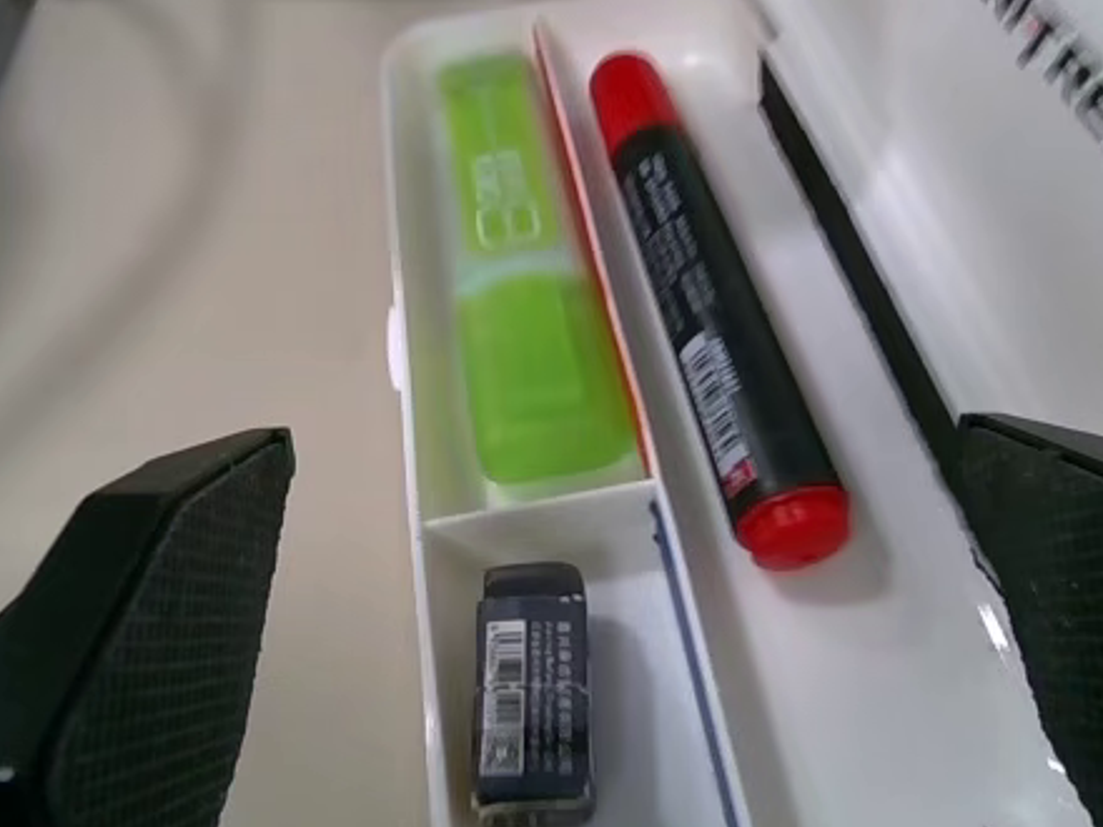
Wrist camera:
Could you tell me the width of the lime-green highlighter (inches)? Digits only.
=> 0.9
